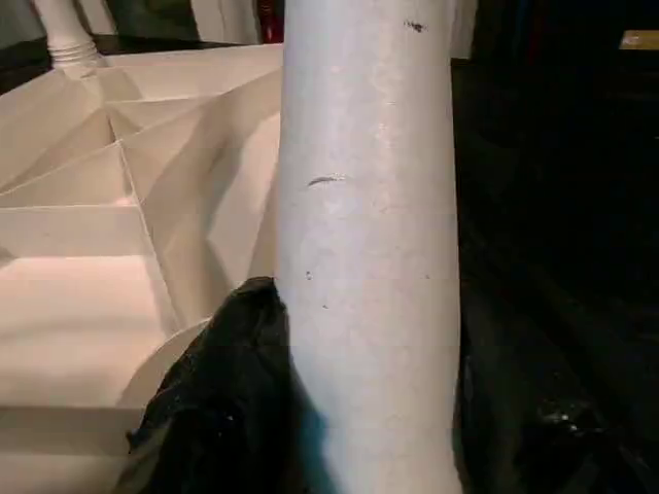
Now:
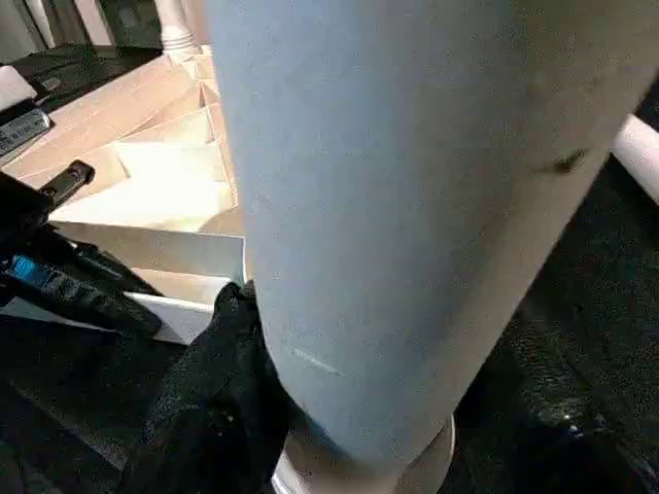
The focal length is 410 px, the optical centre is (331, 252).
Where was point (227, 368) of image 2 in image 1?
on the gripper
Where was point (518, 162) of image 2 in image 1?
moved
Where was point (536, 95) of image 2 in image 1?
moved
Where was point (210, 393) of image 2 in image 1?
on the gripper
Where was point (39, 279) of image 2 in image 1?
out of view
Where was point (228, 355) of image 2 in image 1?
on the gripper
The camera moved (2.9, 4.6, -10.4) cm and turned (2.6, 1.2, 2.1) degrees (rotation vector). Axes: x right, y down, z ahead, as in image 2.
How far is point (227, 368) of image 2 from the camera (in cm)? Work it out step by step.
In image 1: it moves with the camera, so can't triangulate
Depth by eye ≈ 7.0 cm
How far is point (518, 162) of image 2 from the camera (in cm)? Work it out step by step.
In image 1: it moved, so can't triangulate
Depth by eye ≈ 3.9 cm
